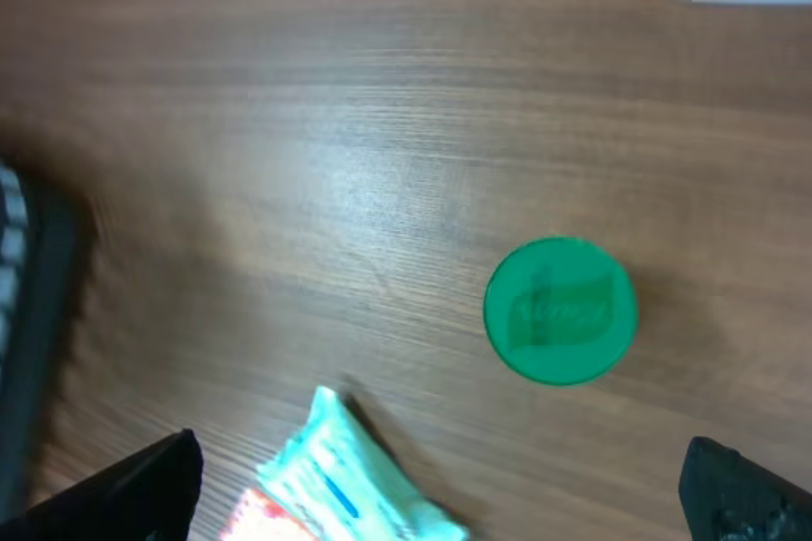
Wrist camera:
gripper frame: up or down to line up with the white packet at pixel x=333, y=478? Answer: down
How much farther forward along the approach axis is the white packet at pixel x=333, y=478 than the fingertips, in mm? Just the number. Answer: 151
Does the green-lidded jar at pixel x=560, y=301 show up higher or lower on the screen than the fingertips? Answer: higher
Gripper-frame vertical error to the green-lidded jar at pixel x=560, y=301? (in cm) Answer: 2.7 down
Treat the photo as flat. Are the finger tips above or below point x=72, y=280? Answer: below
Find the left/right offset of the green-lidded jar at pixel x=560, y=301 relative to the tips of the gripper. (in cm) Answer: 5.0 right
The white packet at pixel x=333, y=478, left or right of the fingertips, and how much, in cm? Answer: 6.6 left
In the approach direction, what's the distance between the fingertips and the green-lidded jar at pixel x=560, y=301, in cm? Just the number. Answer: 11.7
